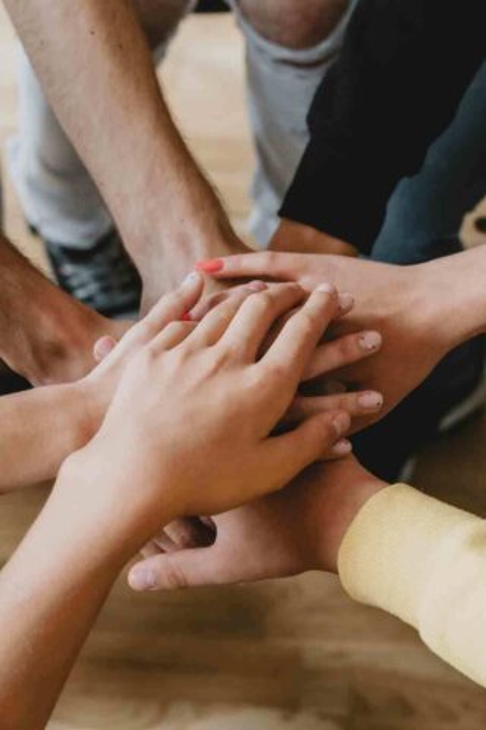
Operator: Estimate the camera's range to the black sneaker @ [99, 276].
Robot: about 1.66 metres
